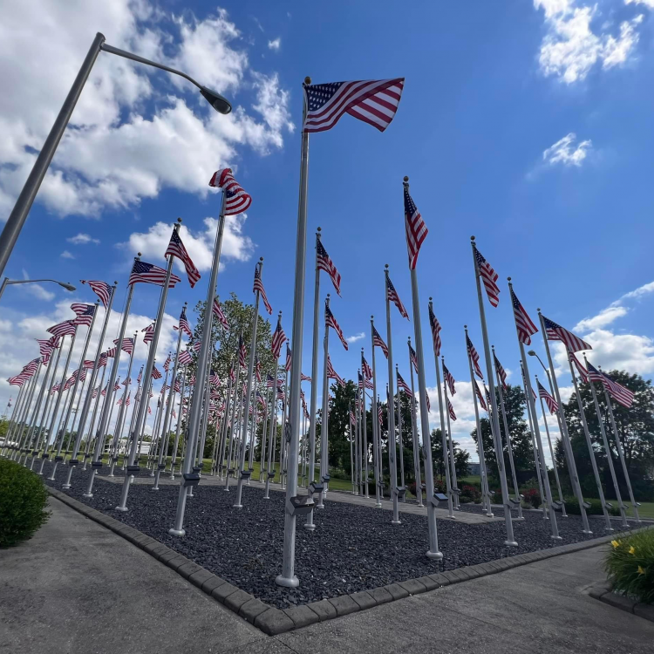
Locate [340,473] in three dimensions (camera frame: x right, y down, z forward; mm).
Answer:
(1950, 21075, 54156)

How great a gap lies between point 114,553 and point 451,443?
20.9 m

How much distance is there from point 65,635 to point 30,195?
5.44 metres

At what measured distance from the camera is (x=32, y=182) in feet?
17.3

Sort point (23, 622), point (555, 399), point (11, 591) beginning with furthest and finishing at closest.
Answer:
point (555, 399)
point (11, 591)
point (23, 622)

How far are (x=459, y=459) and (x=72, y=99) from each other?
50.8 metres

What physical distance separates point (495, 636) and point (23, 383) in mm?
40192

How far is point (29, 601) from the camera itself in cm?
482

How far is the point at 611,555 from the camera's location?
292 inches

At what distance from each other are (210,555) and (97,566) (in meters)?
2.01

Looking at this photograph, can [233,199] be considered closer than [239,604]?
No

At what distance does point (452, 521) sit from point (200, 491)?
506 inches

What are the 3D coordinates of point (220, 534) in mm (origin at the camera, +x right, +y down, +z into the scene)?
(-2741, 5315, 9633)

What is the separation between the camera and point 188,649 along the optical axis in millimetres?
3941

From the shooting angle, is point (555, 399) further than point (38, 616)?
Yes

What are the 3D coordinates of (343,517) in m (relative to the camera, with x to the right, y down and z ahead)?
(0.63, 7.50, 14.77)

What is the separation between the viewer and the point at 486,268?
13.4m

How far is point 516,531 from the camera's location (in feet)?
49.0

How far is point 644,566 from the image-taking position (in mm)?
6312

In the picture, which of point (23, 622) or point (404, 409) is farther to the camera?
point (404, 409)

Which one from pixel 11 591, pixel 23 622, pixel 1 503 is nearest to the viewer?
pixel 23 622

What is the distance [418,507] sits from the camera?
71.8 feet

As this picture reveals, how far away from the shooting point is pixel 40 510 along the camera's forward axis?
744 centimetres
